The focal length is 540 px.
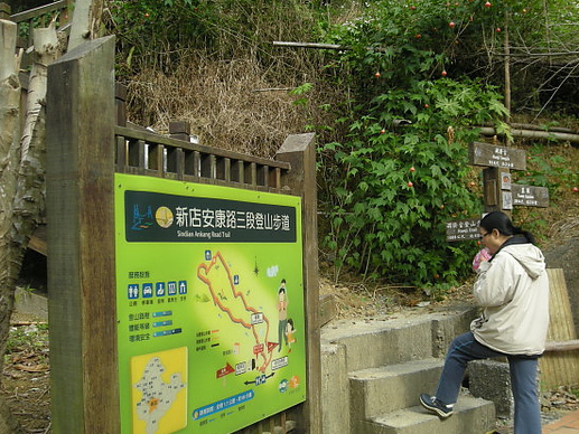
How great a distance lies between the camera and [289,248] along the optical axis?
3248mm

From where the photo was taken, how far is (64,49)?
5767 mm

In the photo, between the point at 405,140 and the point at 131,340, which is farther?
the point at 405,140

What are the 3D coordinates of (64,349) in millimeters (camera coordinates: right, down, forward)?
(-820, 484, 2002)

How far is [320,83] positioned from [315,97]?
0.28 meters

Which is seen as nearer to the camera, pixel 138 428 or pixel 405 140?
pixel 138 428

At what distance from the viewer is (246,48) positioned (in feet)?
25.0

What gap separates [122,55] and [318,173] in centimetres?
325

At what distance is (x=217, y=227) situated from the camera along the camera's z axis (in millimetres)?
2643

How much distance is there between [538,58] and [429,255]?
355 cm

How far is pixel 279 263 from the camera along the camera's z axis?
3132mm

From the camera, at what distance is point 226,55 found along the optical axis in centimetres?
766

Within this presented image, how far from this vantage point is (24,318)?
19.0ft

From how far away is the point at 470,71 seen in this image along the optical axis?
779 cm

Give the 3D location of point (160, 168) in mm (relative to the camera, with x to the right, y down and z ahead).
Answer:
(-570, -216, 2425)

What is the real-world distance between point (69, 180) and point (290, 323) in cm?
164

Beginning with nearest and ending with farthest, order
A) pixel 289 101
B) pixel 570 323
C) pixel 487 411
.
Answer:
1. pixel 487 411
2. pixel 570 323
3. pixel 289 101

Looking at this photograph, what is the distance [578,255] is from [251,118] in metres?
4.40

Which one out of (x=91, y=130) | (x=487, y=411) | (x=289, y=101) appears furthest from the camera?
(x=289, y=101)

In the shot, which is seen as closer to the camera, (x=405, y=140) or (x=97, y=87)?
(x=97, y=87)

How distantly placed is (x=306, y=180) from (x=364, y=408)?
1.94m

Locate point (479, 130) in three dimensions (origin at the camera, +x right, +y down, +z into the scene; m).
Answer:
(2.40, -1.09, 6.78)

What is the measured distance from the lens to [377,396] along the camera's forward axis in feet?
14.1
